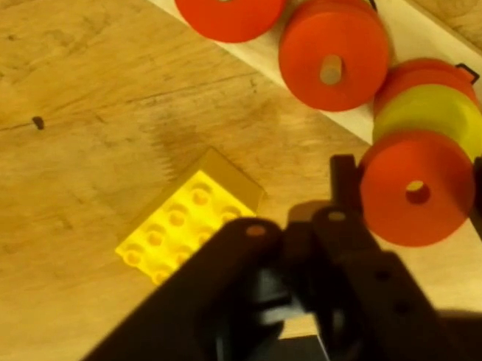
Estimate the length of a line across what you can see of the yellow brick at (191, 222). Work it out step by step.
True size ≈ 6.5 cm
Endpoints: (141, 272), (242, 173)
Size in the image = √((242 − 141)² + (272 − 173)²) = 141 px
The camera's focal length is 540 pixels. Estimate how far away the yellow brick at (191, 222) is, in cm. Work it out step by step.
Distance from the camera = focal length × true size ÷ size in the image = 540 × 6.5 ÷ 141 = 24.9 cm
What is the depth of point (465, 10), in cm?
19.9
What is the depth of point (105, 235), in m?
0.262
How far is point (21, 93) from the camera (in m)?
0.229
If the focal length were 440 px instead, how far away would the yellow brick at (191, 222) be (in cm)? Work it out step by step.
Distance from the camera = focal length × true size ÷ size in the image = 440 × 6.5 ÷ 141 = 20.3 cm
